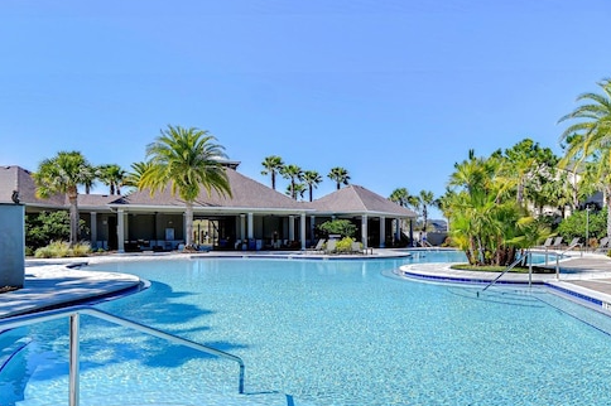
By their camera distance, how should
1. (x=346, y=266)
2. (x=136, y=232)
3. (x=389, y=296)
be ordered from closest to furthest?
1. (x=389, y=296)
2. (x=346, y=266)
3. (x=136, y=232)

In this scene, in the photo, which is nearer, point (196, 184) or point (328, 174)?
point (196, 184)

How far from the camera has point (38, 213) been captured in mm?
29017

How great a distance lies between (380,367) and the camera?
5.45 meters

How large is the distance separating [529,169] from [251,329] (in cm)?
3377

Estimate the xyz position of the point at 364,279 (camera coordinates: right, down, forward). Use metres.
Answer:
(2.03, 2.64, 15.23)

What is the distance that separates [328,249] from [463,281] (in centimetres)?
1270

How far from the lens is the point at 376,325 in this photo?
7.79 metres

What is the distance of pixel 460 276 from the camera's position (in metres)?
13.5

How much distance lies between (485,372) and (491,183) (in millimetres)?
12999

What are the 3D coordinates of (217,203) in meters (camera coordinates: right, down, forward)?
(-5.90, 0.07, 30.56)

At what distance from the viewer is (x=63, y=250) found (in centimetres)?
2333

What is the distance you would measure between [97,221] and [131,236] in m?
2.52

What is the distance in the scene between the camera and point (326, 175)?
4931 cm

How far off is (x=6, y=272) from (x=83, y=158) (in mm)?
18005

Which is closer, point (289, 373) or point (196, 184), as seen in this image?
point (289, 373)

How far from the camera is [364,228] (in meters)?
33.1

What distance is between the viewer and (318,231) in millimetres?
36004

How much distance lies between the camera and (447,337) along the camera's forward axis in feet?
22.7

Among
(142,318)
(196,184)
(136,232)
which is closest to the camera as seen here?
(142,318)

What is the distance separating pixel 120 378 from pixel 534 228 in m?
13.8

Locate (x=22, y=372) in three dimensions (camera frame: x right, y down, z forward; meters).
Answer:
(-3.30, 1.98, 5.23)

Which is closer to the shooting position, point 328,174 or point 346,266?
point 346,266
